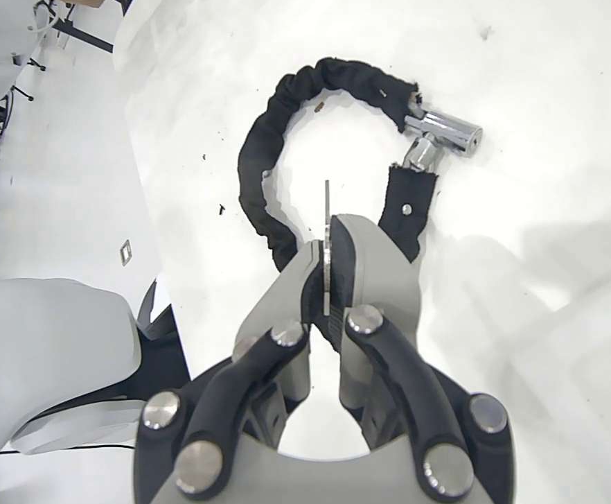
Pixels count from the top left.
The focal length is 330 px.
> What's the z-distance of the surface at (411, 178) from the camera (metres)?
About 0.199 m
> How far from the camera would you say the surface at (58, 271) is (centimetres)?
About 279.6 cm
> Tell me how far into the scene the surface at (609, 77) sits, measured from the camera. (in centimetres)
About 14.2 cm
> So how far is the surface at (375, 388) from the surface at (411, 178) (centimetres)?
About 14.9 cm
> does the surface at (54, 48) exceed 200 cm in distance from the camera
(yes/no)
Yes
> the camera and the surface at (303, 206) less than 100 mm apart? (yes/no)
No
